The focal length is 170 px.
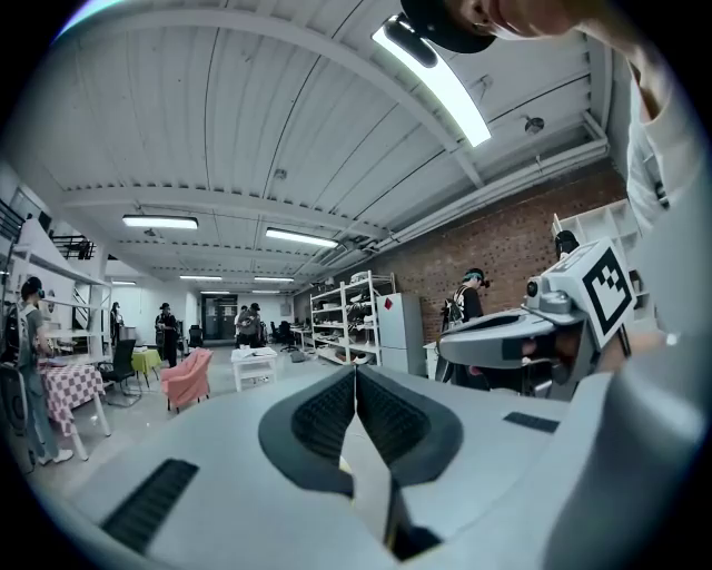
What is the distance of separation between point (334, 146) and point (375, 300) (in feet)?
7.726

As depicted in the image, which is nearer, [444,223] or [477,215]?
[477,215]

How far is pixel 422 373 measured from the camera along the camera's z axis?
99.71 inches

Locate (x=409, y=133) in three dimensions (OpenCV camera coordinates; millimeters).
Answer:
(547, -1510, 1295)

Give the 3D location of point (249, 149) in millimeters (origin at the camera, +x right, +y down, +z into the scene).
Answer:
(-1060, -1368, 1267)

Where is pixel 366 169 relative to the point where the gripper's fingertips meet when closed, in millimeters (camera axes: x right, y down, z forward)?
(134, -1438, 1685)

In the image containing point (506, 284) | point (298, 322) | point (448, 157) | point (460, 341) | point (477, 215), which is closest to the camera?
point (460, 341)

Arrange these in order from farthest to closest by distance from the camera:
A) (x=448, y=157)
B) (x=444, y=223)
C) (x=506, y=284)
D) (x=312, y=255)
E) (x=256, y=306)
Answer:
(x=312, y=255) → (x=256, y=306) → (x=444, y=223) → (x=506, y=284) → (x=448, y=157)

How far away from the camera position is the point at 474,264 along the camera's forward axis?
2.122 metres

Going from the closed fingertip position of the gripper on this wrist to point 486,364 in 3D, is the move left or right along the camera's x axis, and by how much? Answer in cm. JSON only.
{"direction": "right", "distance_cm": 10.3}

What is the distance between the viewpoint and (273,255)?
12.762 feet

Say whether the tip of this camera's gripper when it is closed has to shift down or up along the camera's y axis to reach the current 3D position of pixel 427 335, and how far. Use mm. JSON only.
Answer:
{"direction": "down", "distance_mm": 829}

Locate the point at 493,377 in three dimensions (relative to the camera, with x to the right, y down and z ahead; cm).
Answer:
(14.7, 9.9, 13.6)

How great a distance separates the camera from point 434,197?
2340 mm

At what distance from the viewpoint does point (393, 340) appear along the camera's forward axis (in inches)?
100.76

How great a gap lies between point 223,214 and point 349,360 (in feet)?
11.994

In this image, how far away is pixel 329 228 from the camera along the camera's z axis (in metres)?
3.136

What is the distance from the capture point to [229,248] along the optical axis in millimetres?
3300

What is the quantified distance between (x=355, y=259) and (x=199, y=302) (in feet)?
18.158

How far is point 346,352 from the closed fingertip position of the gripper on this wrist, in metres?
3.686

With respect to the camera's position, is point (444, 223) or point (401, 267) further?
point (401, 267)

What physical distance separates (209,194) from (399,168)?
2429 mm

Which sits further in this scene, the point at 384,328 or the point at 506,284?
the point at 384,328

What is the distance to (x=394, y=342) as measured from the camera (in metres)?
2.538

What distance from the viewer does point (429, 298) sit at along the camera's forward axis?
8.981 ft

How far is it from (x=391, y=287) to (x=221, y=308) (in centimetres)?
572.1

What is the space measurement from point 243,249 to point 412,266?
3732mm
